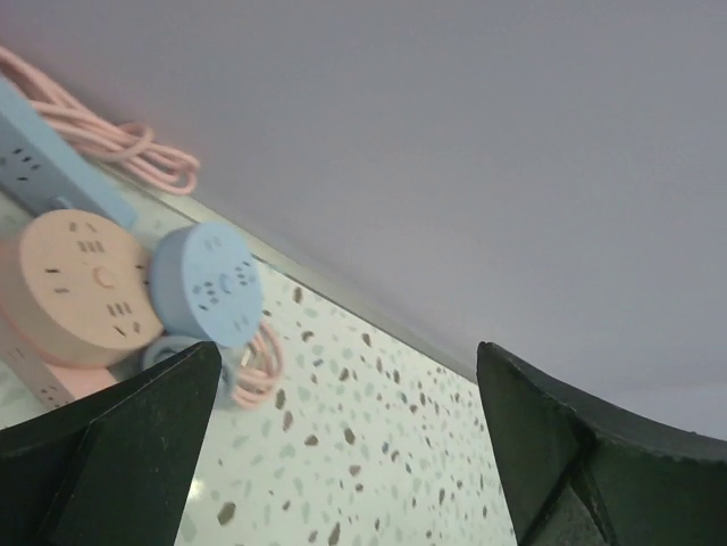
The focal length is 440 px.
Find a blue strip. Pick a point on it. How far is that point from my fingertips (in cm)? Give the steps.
Where the fingertips would meet: pixel (346, 350), depth ≈ 14.8 cm
Blue strip: pixel (57, 171), depth ≈ 29.5 cm
Forward = object depth - fingertip depth = 29.5 - 14.8 = 14.7 cm
Right of the fingertips ≈ -20.3 cm
Down from the fingertips ≈ -9.5 cm
Straight-line distance = sqrt(forward^2 + right^2 + down^2) = sqrt(14.7^2 + (-20.3)^2 + (-9.5)^2) = 26.8 cm
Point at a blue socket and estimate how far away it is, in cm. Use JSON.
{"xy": [207, 286], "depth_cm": 31.6}
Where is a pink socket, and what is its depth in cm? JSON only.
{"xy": [80, 286], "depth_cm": 26.8}
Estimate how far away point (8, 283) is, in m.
0.25
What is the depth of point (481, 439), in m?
0.77
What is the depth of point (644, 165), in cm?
36.1
